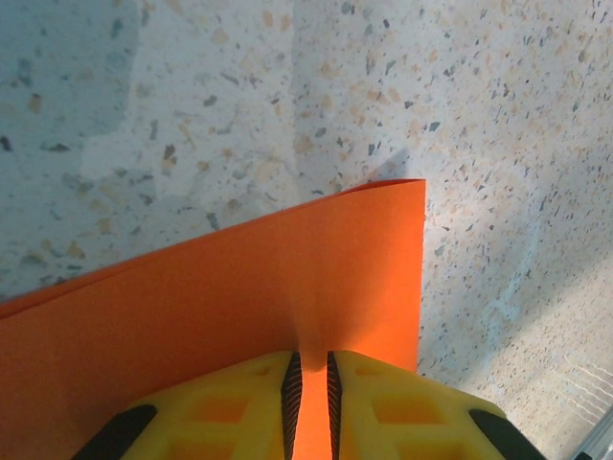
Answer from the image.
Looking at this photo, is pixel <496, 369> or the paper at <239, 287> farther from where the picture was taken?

pixel <496, 369>

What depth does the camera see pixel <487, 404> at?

2.5 in

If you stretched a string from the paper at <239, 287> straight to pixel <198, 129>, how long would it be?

1.2 in

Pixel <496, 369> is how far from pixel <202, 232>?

6.6 in

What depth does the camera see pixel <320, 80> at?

2.8 in

